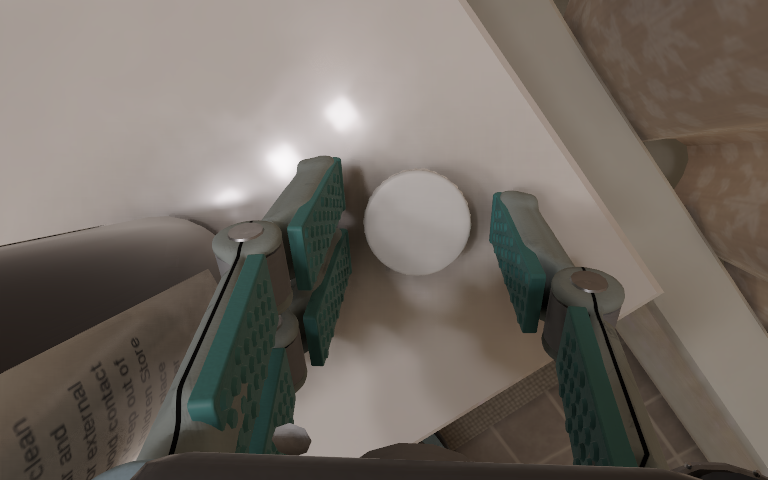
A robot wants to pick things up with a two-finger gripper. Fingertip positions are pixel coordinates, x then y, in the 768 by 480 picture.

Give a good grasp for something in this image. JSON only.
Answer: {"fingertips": [[341, 212], [496, 215]]}

